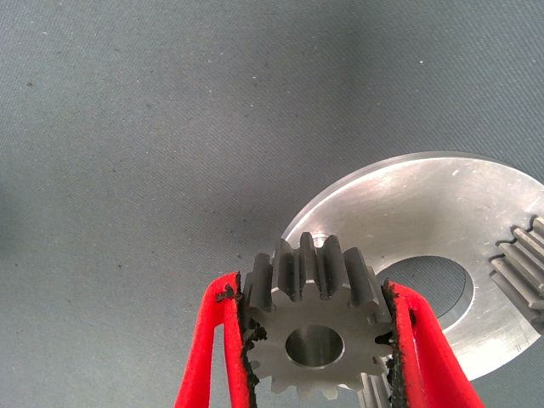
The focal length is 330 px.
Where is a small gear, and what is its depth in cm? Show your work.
Position in the image: (316, 301)
Edges: (242, 313), (390, 318)
Apparent size = sqrt((390 - 242)**2 + (318 - 313)**2) = 148 px
Real size ~ 3.6 cm
Distance from the camera = focal length * real size / apparent size = 330 * 3.6 / 148 = 8.0 cm
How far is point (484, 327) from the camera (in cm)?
16.1
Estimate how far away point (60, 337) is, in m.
0.181
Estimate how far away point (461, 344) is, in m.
0.166
